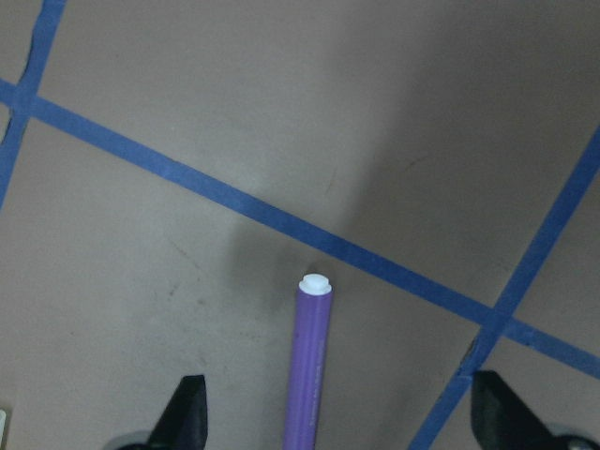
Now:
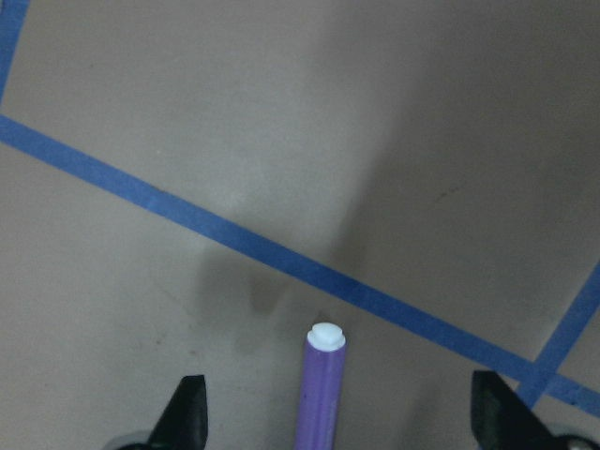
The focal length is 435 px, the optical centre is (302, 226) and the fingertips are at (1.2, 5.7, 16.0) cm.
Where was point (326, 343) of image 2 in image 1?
[315, 289]
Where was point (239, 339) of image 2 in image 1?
[241, 290]
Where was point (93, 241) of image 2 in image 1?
[116, 205]
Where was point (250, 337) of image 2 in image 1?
[251, 288]
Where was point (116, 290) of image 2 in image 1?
[135, 247]
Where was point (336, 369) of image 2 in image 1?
[323, 312]
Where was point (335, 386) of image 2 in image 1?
[323, 326]
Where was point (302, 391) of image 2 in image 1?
[295, 331]
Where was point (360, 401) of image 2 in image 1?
[345, 342]
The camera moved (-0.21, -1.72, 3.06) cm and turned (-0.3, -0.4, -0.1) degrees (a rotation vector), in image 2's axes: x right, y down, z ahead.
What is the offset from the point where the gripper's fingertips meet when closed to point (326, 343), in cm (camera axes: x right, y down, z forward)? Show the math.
Same point in image 1: (315, 289)
Lens distortion: small
Without the rotation = (315, 289) rotated by (0.3, 0.4, 0.1) degrees = (318, 287)
Disparity in y = 287 − 343 = -56 px
Pixels from centre = 287 − 226 = 61 px
Depth = (focal length × move down − pixels from centre × move ahead) / disparity = (435 × (-1.72) − 61 × 3.06) / (-56) = (-748.2 − 186.66) / (-56) = -934.86 / (-56) = 16.7 cm
Right of the camera = (x − centre x) × depth / focal length = (326 − 302) × 16.7 / 435 = 0.9 cm
Down from the camera = (y − centre y) × depth / focal length = (343 − 226) × 16.7 / 435 = 4.5 cm
Offset = (right, down, depth) − fingertips = (0.9, 4.5, 16.7) − (1.2, 5.7, 16.0) = (-0.3, -1.2, 0.7) cm
If I closed now, would that point be between the fingertips? maybe
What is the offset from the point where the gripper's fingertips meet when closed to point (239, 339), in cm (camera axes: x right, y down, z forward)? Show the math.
Same point in image 1: (241, 290)
Lens distortion: small
Without the rotation = (241, 290) rotated by (0.3, 0.4, 0.1) degrees = (244, 288)
Disparity in y = 288 − 339 = -51 px
Pixels from centre = 288 − 226 = 62 px
Depth = (focal length × move down − pixels from centre × move ahead) / disparity = (435 × (-1.72) − 62 × 3.06) / (-51) = (-748.2 − 189.72) / (-51) = -937.92 / (-51) = 18.4 cm
Right of the camera = (x − centre x) × depth / focal length = (239 − 302) × 18.4 / 435 = -2.7 cm
Down from the camera = (y − centre y) × depth / focal length = (339 − 226) × 18.4 / 435 = 4.8 cm
Offset = (right, down, depth) − fingertips = (-2.7, 4.8, 18.4) − (1.2, 5.7, 16.0) = (-3.9, -0.9, 2.4) cm
If I closed now, would that point be between the fingertips? no
